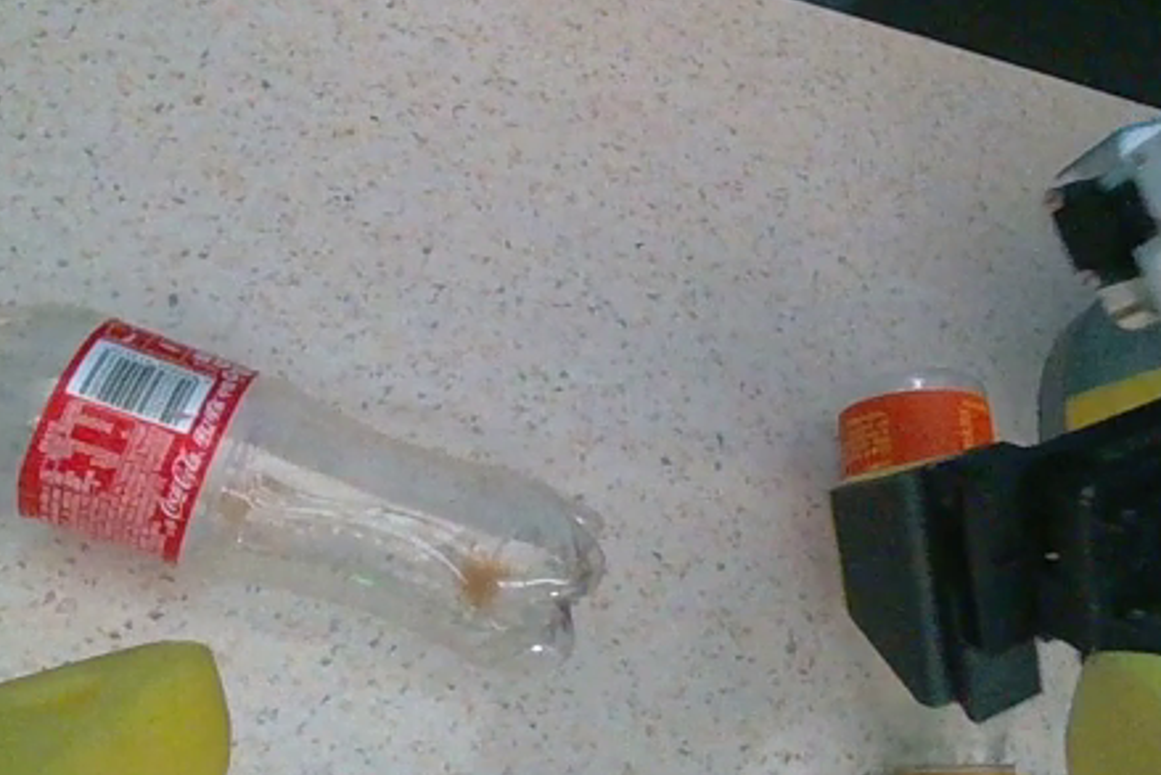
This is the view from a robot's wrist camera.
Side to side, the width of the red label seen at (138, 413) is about 4.5 cm.
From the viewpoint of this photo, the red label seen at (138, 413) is 27.9 cm away.
